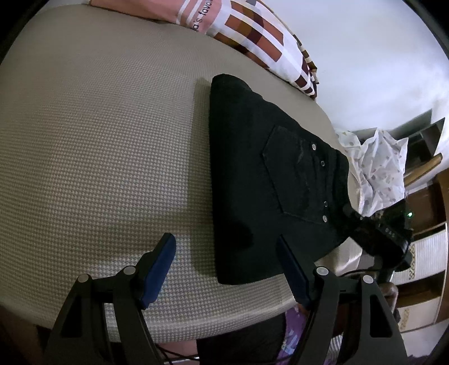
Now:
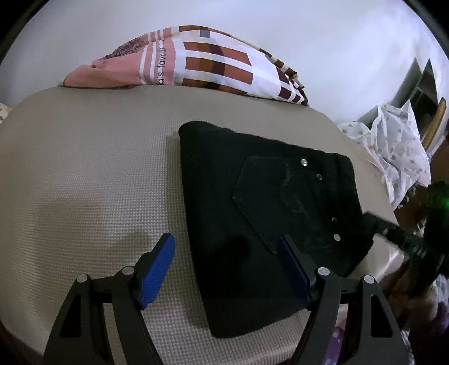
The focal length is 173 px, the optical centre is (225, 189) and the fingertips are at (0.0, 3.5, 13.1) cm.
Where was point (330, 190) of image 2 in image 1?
[328, 178]
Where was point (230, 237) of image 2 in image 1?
[253, 188]
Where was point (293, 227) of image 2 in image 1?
[299, 197]
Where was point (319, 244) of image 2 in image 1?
[312, 219]
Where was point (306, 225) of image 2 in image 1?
[307, 199]
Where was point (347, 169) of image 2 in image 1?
[344, 166]
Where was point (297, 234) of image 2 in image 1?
[300, 203]
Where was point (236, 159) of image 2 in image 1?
[265, 124]
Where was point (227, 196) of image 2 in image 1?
[257, 151]
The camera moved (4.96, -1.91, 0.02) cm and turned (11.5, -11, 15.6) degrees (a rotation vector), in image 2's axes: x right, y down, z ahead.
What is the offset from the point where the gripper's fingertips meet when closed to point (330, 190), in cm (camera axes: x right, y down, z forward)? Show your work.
Same point in image 1: (328, 178)
Lens distortion: large, but it has little effect on this depth
Corrected for the turn = (328, 178) rotated by (-11.5, 11, -15.6) degrees = (375, 177)
Disparity in x = 375 - 330 = 45 px
Pixels from centre = 375 - 225 = 150 px
Depth = (focal length × move right - pixels from centre × move ahead) / disparity = (173 × 4.96 - 150 × 0.02) / 45 = (858.08 - 3) / 45 = 855.08 / 45 = 19.0 cm
Right of the camera ≈ 13.3 cm
Down from the camera ≈ 0.1 cm
Offset = (right, down, depth) - fingertips = (13.3, 0.1, 19.0) - (0.0, 3.5, 13.1) = (13.3, -3.4, 5.9) cm
Between the fingers? no
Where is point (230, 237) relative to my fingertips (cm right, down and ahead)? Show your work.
Same point in image 1: (253, 188)
Lens distortion: small
Corrected for the turn = (253, 188) rotated by (-11.5, 11, -15.6) degrees = (293, 211)
Disparity in x = 293 - 230 = 63 px
Pixels from centre = 293 - 225 = 68 px
Depth = (focal length × move right - pixels from centre × move ahead) / disparity = (173 × 4.96 - 68 × 0.02) / 63 = (858.08 - 1.36) / 63 = 856.72 / 63 = 13.6 cm
Right of the camera = (x - centre x) × depth / focal length = (230 - 225) × 13.6 / 173 = 0.4 cm
Down from the camera = (y - centre y) × depth / focal length = (237 - 189) × 13.6 / 173 = 3.8 cm
Offset = (right, down, depth) - fingertips = (0.4, 3.8, 13.6) - (0.0, 3.5, 13.1) = (0.4, 0.3, 0.5) cm
Between the fingers? yes
